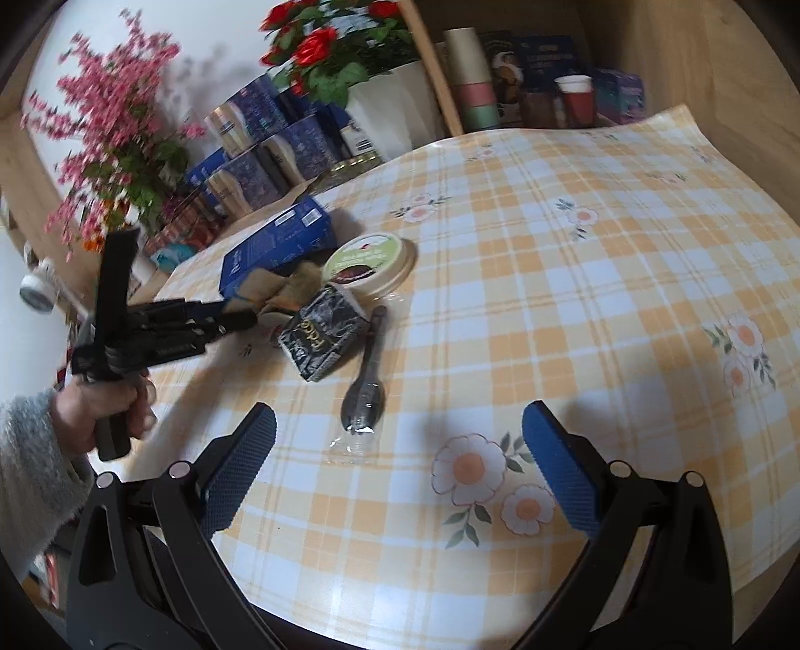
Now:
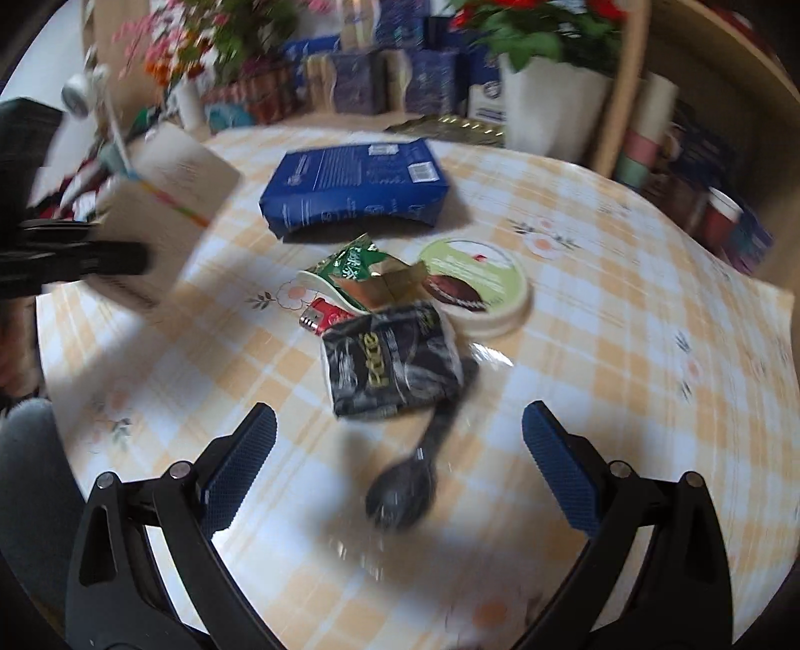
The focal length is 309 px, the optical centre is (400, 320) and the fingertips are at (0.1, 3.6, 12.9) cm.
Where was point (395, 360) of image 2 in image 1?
[323, 327]
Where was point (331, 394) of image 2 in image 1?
[297, 368]
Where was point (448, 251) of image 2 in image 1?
[344, 254]
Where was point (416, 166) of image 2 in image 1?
[307, 215]
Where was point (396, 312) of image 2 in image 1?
[313, 300]
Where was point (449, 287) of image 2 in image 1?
[348, 274]
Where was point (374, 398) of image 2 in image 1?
[321, 356]
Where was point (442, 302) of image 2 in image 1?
[345, 283]
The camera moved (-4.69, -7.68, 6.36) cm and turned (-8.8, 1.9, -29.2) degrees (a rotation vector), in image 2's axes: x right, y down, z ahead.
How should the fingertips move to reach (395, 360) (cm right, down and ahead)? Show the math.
Match in image 1: (323, 327)
Lens distortion: small
With the camera's turn undone = (323, 327) rotated by (8.8, -1.9, 29.2) degrees = (330, 239)
Shift in y = 239 - 360 = -121 px
Pixels from centre = 239 - 320 = -81 px
Depth = (focal length * move down - pixels from centre * move ahead) / shift = (309 * (-7.68) - (-81) * 6.36) / (-121) = (-2373.12 - (-515.16)) / (-121) = -1857.96 / (-121) = 15.4 cm
Right of the camera = (x - centre x) * depth / focal length = (395 - 400) * 15.4 / 309 = -0.2 cm
Down from the camera = (y - centre y) * depth / focal length = (360 - 320) * 15.4 / 309 = 2.0 cm
From the fingertips = (right, down, depth) - fingertips = (-0.2, 2.0, 15.4) - (0.1, 3.6, 12.9) = (-0.3, -1.6, 2.5) cm
Between the fingers? no
